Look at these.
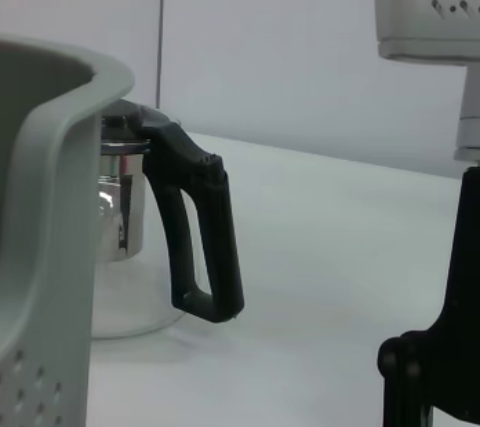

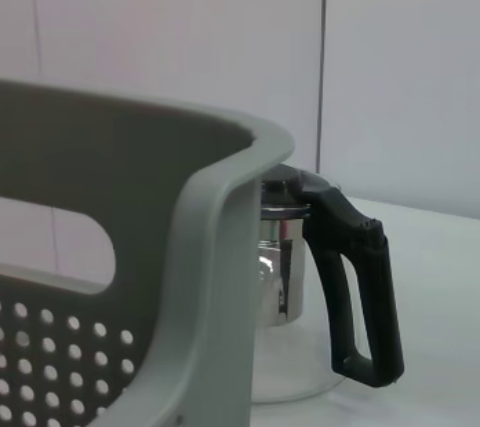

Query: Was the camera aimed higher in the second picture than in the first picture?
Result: Yes.
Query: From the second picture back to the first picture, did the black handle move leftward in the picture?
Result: Yes.
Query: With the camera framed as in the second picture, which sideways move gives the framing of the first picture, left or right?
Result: Right.
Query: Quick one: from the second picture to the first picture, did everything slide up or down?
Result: Up.
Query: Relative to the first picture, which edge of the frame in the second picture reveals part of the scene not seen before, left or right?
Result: Left.
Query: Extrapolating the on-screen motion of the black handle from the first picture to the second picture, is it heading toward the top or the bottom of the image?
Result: The bottom.
